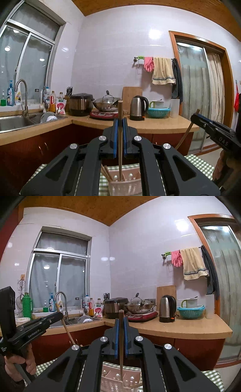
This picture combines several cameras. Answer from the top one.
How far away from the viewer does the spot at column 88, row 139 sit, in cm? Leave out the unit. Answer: 74.8
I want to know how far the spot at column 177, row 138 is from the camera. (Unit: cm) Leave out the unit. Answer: 57.7
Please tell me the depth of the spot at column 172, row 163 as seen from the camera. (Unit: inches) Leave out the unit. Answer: 1.8
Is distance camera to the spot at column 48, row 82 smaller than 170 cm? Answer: Yes
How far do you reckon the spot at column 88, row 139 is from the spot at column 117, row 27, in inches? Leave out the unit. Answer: 67.1
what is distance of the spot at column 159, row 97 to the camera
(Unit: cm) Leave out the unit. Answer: 114.6
